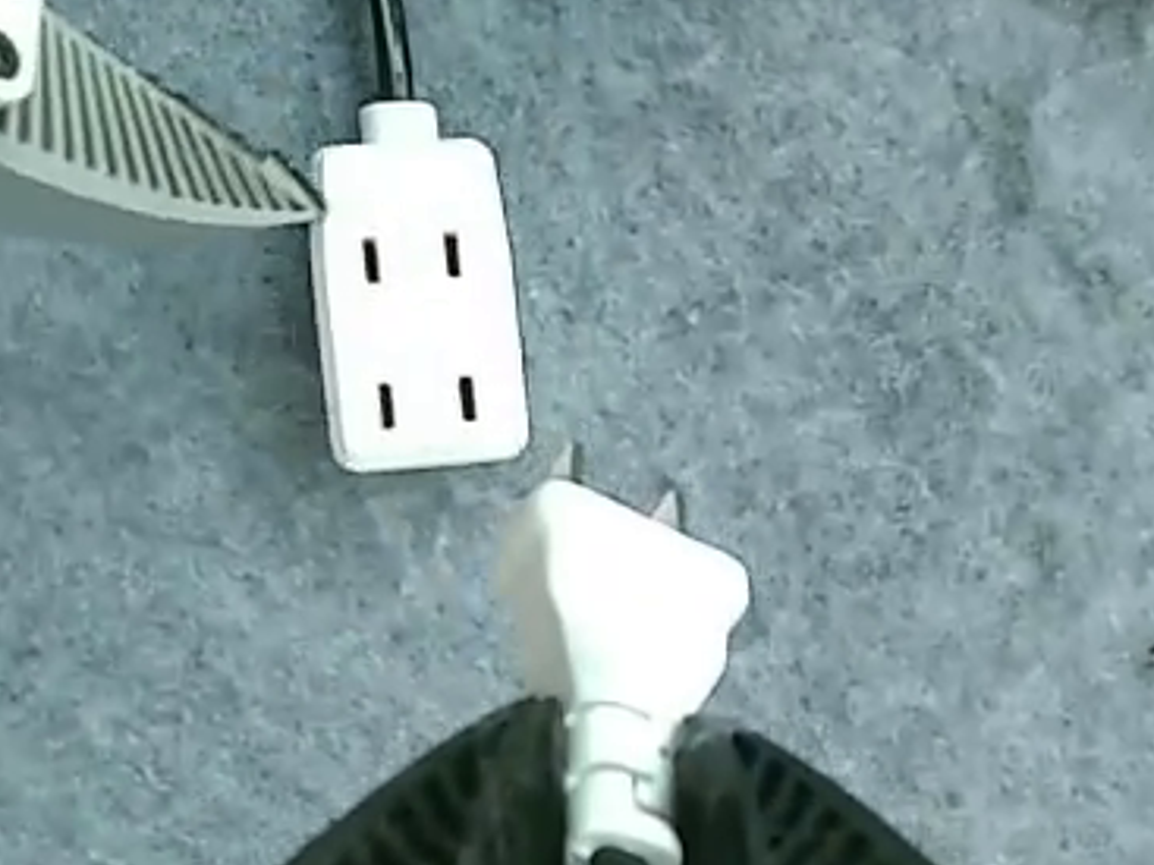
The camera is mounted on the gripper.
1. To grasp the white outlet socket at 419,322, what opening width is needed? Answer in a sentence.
A gripper closing on the white outlet socket at 419,322 needs an opening of about 3.0 cm.
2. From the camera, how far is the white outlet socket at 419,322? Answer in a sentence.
The z-distance from the camera to the white outlet socket at 419,322 is 22.4 cm.
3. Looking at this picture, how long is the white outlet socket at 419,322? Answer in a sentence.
The longest measurement of the white outlet socket at 419,322 is around 5.9 cm.
